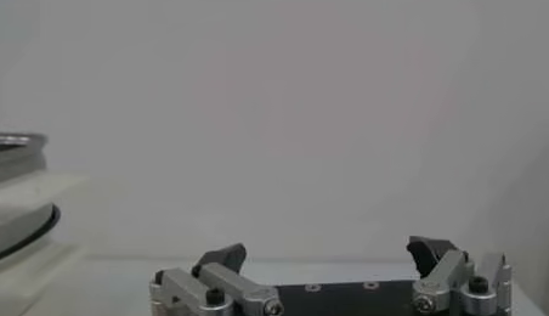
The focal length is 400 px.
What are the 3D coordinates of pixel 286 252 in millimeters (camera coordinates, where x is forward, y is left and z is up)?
(641, -19, -150)

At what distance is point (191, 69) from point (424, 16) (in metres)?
0.35

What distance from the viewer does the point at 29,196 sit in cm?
31.0

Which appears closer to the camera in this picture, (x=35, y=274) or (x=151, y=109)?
(x=35, y=274)

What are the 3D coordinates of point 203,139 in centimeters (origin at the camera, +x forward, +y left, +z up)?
(62.3, 10.7, 2.9)

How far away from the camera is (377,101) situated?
1.913 ft

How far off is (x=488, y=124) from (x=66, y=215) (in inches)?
26.65

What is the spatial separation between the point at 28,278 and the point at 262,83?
1.261 ft

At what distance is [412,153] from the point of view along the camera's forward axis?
0.59m

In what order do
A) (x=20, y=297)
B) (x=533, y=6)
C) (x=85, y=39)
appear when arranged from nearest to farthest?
(x=20, y=297), (x=533, y=6), (x=85, y=39)

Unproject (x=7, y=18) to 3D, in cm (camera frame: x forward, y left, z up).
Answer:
(62.2, 39.5, 20.7)

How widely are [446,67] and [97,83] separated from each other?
0.52 meters

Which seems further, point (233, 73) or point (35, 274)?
point (233, 73)

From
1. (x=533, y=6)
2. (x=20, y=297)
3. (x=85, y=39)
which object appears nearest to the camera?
(x=20, y=297)

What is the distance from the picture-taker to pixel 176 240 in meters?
0.66

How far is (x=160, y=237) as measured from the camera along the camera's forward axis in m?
0.66

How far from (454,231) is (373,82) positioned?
26.7 centimetres

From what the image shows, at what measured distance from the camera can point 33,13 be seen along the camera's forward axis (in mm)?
616

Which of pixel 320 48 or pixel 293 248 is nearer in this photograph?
pixel 320 48

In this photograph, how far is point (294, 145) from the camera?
0.61 metres

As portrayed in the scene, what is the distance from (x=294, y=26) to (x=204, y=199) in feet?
0.98

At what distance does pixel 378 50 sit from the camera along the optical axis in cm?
56.9

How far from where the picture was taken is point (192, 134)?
0.62 m
